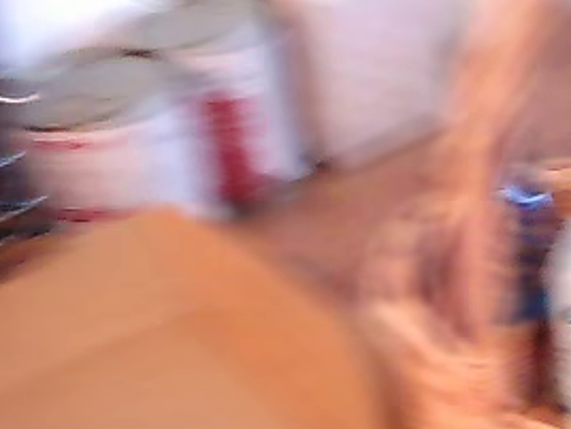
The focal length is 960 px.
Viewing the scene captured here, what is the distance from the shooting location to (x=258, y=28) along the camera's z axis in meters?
0.614

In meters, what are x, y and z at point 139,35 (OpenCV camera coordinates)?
(-0.086, -0.105, 0.592)

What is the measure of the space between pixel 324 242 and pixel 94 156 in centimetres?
14.7

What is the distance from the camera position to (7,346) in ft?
1.483

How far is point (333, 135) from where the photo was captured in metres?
0.670

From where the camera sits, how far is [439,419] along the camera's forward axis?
1.063 ft

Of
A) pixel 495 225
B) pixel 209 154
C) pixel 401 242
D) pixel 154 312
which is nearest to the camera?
pixel 495 225

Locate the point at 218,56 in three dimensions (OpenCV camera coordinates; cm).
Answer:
(-4.0, -9.4, 59.7)

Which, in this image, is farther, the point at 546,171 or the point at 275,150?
the point at 275,150

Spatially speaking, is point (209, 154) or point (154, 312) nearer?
point (154, 312)

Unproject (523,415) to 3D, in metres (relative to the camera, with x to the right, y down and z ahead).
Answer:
(0.076, 0.064, 0.300)

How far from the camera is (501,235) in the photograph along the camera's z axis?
1.016 feet

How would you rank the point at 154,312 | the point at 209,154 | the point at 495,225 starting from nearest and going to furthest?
the point at 495,225
the point at 154,312
the point at 209,154

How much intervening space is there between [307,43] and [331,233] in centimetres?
12.6

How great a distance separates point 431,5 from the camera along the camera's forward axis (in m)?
0.686

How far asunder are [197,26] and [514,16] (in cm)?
33.1

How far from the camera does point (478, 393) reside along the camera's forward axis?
0.304 metres

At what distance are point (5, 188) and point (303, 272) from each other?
0.170 metres

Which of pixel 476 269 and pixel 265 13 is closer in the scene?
pixel 476 269

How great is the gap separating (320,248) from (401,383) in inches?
9.94

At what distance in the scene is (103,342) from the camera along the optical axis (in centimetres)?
47.5

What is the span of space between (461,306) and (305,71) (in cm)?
34.6

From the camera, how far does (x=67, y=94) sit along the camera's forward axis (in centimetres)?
54.0
